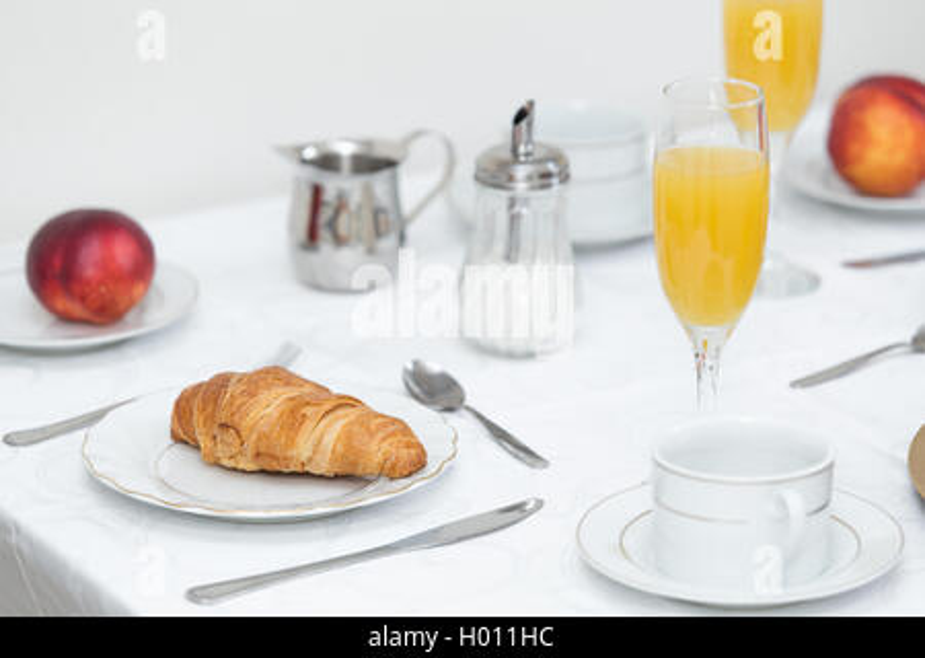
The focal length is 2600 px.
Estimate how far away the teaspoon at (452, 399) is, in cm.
145.9
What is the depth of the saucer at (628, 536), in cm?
123.0
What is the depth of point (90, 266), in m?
1.562
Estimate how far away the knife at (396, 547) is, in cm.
126.4
